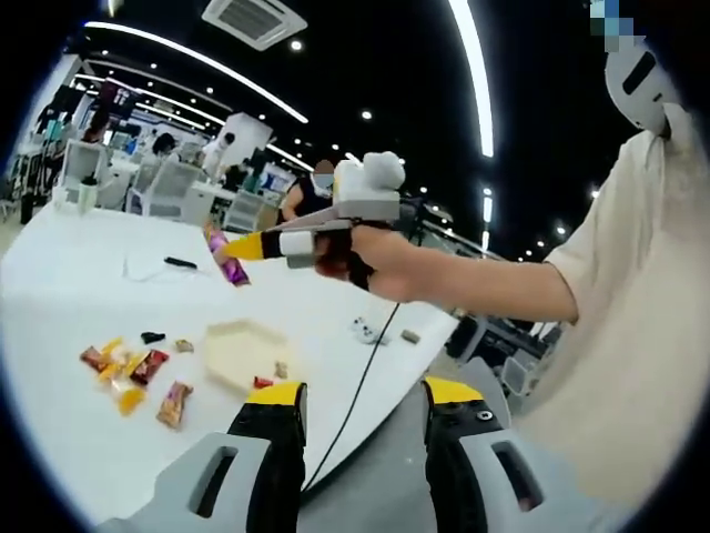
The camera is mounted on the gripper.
Input: Tell me if the surface at <385, 414> is beyond 26 cm from the camera.
Output: Yes.
Input: How far is the wrapped snack near <233, 270> from the container near <236, 353>? Measure in cm.
Output: 25.8
Input: Between the wrapped snack near <233, 270> and the surface at <406, 431>, what's closest to the camera?
Output: wrapped snack near <233, 270>
Input: What is the depth value of the container near <236, 353>? Measure in cm.
Output: 40.0
Input: Depth order question: does the surface at <307, 154> come after the surface at <434, 339> going away from the camera?
Output: Yes.
Input: How much distance separates the camera from the surface at <387, 355>? Measure in cm.
Output: 70.6
